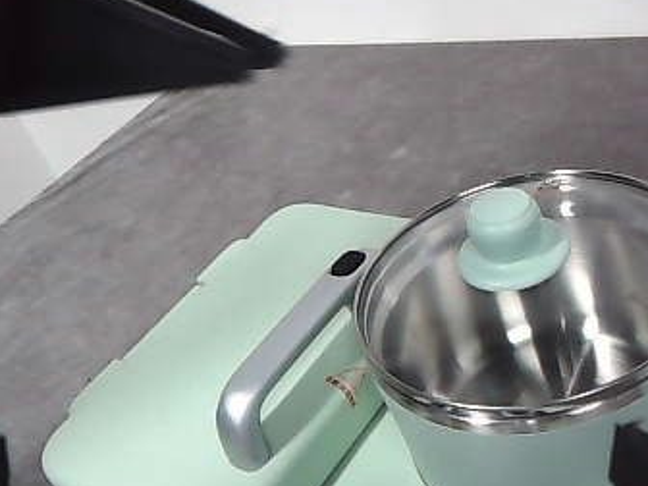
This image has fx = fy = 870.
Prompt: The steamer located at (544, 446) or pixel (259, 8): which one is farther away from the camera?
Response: pixel (259, 8)

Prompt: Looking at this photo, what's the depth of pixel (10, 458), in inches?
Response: 25.5 in

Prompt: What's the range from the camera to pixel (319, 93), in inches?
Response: 37.9 in

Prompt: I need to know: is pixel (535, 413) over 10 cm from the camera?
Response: yes

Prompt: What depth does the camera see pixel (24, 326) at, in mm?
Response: 785 mm

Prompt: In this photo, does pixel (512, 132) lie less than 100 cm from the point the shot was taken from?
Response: yes

